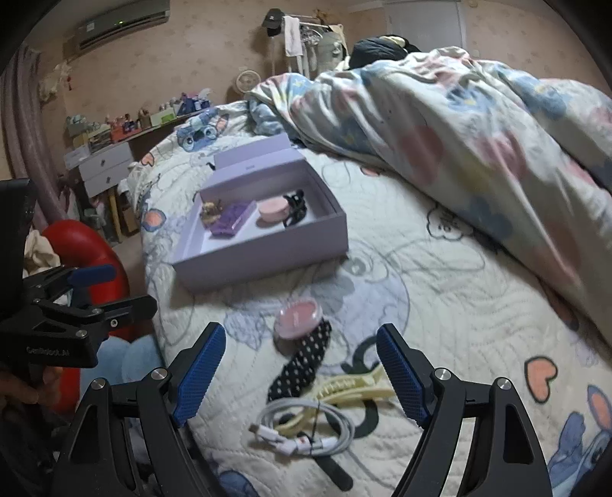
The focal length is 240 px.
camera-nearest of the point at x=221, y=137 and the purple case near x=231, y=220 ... purple case near x=231, y=220
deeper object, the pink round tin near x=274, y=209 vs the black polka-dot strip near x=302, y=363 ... pink round tin
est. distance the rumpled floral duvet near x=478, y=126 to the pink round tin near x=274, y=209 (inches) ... 15
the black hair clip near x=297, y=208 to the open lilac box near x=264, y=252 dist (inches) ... 5
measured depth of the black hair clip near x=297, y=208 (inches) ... 14
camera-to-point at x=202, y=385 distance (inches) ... 3
